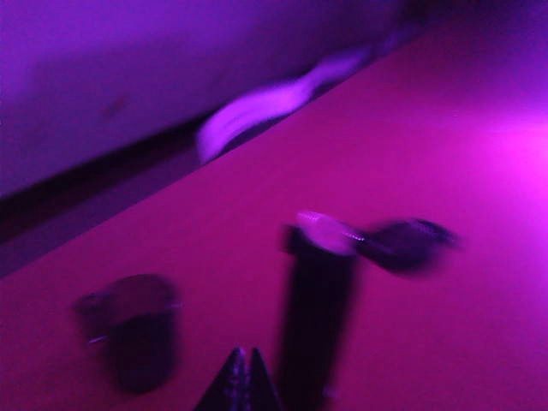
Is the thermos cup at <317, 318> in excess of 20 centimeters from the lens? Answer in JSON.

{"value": true}

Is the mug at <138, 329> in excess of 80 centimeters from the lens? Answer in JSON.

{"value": false}

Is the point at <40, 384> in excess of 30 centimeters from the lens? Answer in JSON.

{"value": true}

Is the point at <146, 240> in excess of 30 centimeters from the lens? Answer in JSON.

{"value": true}

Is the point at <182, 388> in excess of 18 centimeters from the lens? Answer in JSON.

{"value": true}

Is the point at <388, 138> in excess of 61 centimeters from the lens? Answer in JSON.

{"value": true}

